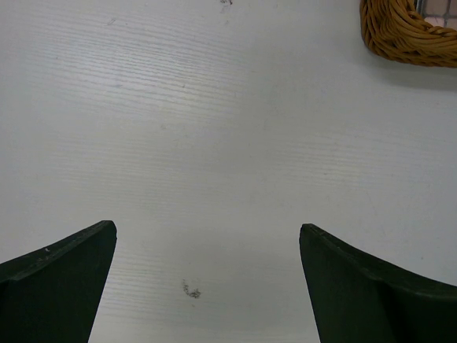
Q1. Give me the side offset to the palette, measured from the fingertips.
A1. Right by 20.0cm

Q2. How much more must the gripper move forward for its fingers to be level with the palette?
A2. 20.3cm

